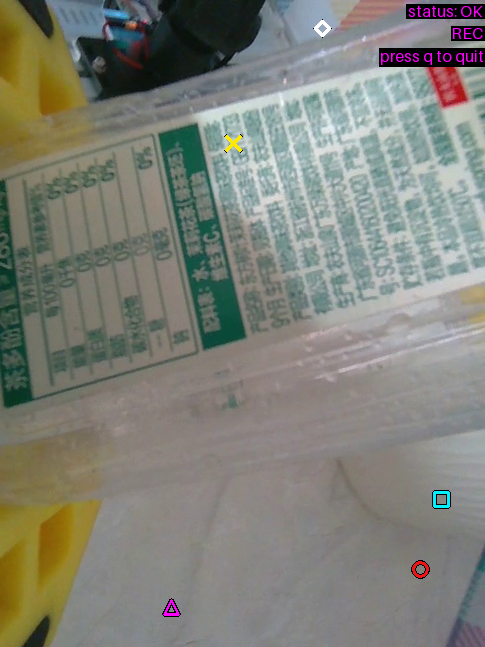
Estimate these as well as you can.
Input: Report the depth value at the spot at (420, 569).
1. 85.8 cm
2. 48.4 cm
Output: 2
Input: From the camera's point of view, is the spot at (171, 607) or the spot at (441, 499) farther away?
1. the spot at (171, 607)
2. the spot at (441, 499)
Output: 2
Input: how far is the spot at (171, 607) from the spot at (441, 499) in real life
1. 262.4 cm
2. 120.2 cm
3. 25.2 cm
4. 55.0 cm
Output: 3
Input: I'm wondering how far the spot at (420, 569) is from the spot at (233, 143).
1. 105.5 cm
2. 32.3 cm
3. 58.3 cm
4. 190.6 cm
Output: 3
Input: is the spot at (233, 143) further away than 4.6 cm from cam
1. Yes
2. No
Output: 1
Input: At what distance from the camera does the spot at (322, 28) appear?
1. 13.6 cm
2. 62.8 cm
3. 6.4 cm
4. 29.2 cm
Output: 2
